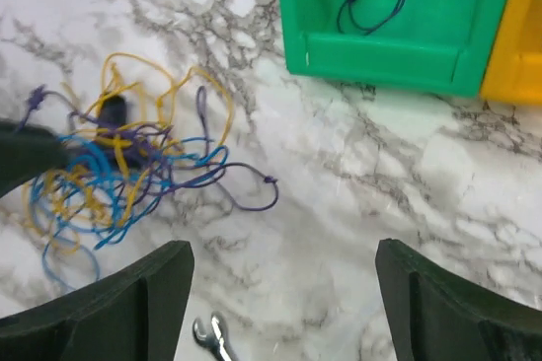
What's the spacing between the jaw tips and the green plastic bin at 433,47? Round it. Say it as you would aloud.
Fifteen centimetres
From this vantage point, how far off is the wrench at 214,341? Round it. Say it as you would aloud.
Twenty-eight centimetres
Relative to the gripper, is the wrench at 214,341 on the left?
Yes
